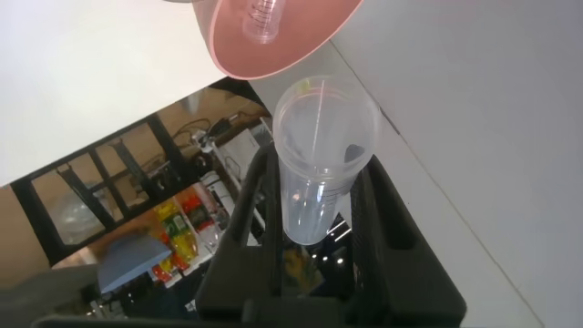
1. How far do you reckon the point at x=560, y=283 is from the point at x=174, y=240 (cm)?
Estimated: 74.7 centimeters.
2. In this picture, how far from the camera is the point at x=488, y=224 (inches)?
14.1 inches from the camera.
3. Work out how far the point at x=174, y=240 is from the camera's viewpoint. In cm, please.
It's roughly 76.7 centimeters from the lens.
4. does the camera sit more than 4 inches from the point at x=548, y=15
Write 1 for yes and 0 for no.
1
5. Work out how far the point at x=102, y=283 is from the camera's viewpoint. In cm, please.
Estimated at 71.3 centimeters.
